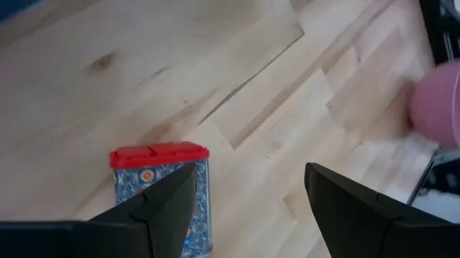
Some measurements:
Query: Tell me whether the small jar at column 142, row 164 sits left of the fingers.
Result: Yep.
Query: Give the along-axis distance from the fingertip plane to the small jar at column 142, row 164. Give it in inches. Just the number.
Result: 1.3
